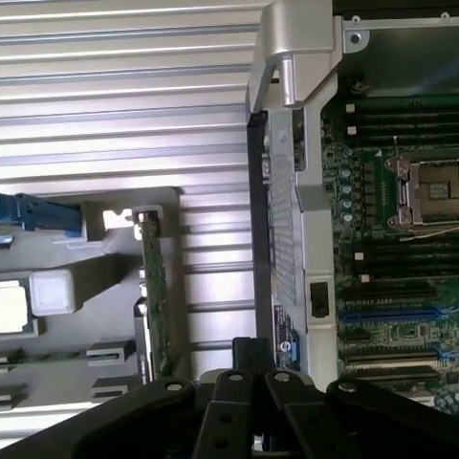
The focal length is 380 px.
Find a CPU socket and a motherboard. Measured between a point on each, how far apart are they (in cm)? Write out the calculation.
CPU socket: at (439, 193), depth ≈ 35.7 cm
Motherboard: at (426, 174), depth ≈ 35.7 cm
Difference in the image plane ≈ 2.2 cm
Depth difference = 35.7 − 35.7 = 0.0 cm
Total distance = √(difference in the image plane² + depth difference²) = √(2.2² + 0.0²) = 2.2 cm
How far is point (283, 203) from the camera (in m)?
0.27
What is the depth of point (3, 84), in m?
0.38
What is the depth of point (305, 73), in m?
0.21
